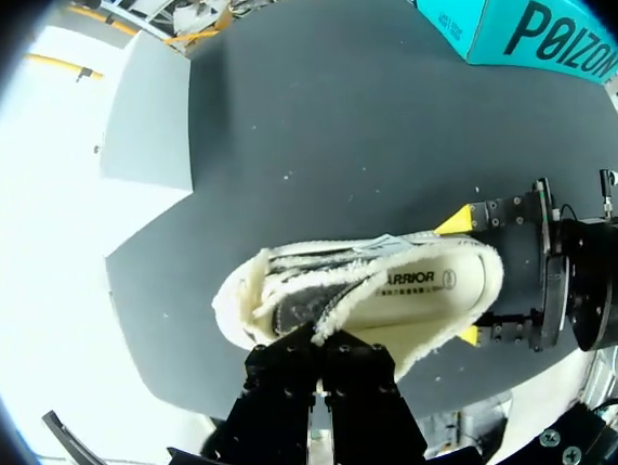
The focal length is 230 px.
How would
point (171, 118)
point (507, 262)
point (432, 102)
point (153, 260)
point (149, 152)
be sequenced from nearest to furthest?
point (507, 262) < point (432, 102) < point (149, 152) < point (171, 118) < point (153, 260)

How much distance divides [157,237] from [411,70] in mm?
403

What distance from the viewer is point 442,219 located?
18.7 centimetres

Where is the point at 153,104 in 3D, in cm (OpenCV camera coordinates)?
(-21.4, -17.7, 22.2)

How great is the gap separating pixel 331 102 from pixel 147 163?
0.724ft

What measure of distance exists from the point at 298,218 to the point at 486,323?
0.659ft

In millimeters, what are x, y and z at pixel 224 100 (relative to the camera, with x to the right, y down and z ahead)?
(-116, -180, 259)

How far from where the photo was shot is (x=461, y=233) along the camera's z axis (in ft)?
0.514

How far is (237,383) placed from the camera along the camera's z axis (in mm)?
254

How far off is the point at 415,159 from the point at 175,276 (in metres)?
0.328

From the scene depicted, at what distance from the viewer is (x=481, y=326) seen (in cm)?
13.4

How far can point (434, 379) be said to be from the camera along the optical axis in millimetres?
183

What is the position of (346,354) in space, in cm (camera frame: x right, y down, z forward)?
(1.4, 4.7, 7.8)

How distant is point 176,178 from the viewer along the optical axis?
0.848 ft

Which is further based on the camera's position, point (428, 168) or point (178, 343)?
point (178, 343)

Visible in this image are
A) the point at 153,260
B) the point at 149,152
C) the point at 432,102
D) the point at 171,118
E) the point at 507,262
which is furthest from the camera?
the point at 153,260

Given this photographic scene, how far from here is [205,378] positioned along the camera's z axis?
0.895ft

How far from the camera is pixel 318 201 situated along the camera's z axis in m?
0.222

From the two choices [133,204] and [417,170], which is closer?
[417,170]

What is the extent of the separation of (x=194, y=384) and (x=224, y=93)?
17.53 inches

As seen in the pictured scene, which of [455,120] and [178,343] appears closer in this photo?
[455,120]

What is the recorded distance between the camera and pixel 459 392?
172 mm
